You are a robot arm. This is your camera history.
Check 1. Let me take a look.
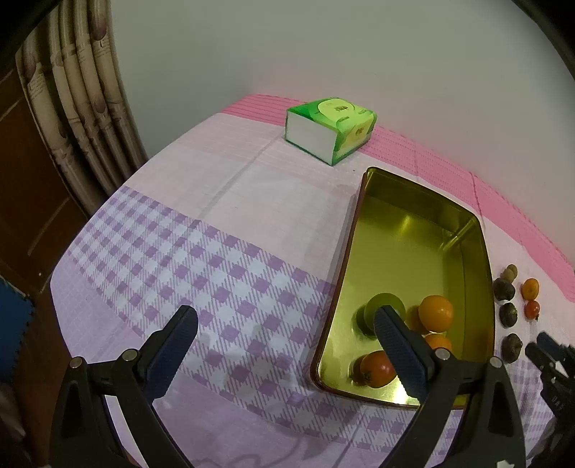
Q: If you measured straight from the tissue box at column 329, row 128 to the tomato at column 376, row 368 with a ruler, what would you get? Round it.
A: 28 cm
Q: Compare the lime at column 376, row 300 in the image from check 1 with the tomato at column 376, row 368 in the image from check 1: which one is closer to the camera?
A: the tomato
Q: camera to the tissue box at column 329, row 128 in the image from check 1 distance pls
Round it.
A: 27 cm
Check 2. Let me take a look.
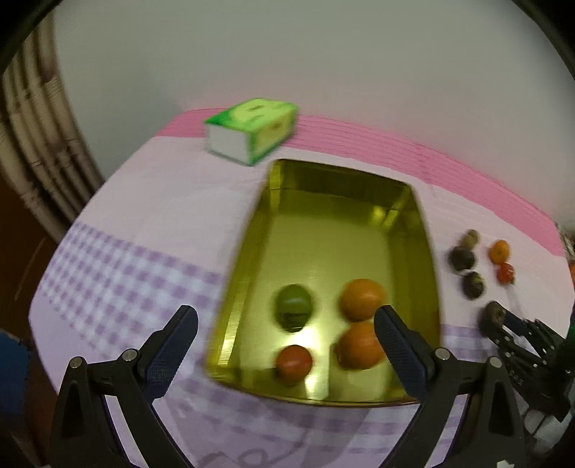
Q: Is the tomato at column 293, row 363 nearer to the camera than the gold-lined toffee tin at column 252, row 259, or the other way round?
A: the tomato
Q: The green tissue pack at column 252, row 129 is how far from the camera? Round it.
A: 27 cm
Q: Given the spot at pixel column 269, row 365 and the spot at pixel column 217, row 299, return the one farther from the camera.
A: the spot at pixel column 217, row 299
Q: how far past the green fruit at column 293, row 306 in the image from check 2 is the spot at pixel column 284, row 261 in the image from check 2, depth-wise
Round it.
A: 6 cm
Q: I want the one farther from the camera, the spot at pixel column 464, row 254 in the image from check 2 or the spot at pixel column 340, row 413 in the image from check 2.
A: the spot at pixel column 464, row 254 in the image from check 2
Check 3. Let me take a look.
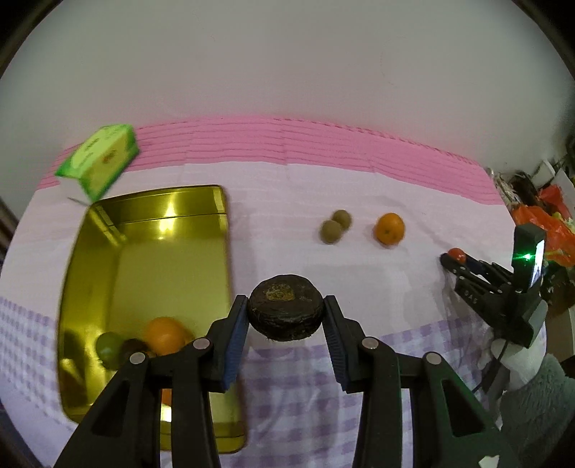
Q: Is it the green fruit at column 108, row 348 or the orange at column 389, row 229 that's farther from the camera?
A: the orange
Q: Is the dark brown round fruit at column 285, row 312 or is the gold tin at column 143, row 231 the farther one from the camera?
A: the gold tin
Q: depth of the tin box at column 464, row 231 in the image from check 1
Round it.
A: 24 cm
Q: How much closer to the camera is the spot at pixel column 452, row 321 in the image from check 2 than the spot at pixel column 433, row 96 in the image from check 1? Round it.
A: 11 cm
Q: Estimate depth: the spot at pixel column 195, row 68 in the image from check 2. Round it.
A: 37 cm
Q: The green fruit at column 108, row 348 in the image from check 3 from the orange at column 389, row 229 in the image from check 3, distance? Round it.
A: 31 cm
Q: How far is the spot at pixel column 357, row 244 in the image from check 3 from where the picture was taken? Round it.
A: 26 cm
